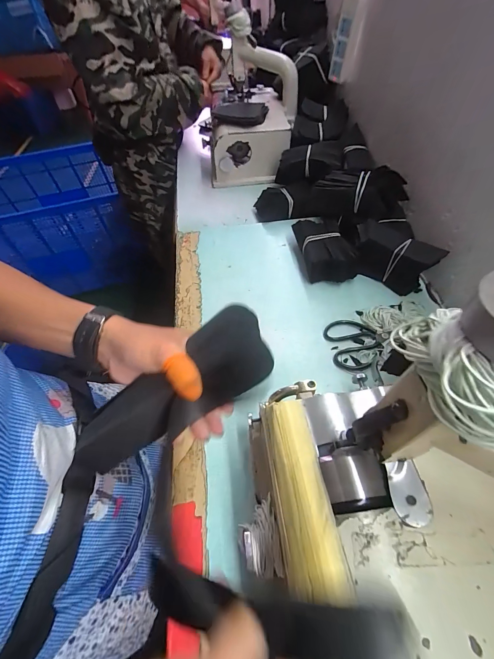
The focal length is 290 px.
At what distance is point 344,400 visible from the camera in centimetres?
33.9

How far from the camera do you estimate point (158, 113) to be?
888 millimetres

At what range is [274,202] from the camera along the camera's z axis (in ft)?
2.594

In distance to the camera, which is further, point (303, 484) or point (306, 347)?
point (306, 347)

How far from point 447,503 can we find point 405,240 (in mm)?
476

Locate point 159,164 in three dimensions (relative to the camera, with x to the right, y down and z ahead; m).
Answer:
(-0.300, -0.565, 1.000)

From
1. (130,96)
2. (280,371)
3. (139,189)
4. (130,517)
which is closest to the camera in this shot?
(130,517)

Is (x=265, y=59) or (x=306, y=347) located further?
(x=265, y=59)

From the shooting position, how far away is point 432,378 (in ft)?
0.527

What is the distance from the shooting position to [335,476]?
29.2 centimetres

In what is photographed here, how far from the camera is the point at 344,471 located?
292mm

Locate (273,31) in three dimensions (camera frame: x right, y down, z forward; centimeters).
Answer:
(9.3, -105.5, 103.6)

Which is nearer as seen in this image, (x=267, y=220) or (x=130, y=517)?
(x=130, y=517)

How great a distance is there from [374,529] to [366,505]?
0.019 metres

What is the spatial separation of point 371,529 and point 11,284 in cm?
40.9

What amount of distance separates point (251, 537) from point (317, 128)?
39.89 inches

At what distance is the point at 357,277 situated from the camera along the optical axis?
638mm

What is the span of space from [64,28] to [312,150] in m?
0.631

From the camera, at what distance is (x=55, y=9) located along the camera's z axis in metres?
0.660

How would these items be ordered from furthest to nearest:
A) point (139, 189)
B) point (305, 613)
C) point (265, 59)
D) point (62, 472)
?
1. point (139, 189)
2. point (265, 59)
3. point (62, 472)
4. point (305, 613)

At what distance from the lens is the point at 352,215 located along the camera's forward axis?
0.670 metres

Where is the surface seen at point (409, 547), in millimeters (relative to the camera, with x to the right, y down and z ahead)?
(143, 192, 257)

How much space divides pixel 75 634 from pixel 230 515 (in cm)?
19.0
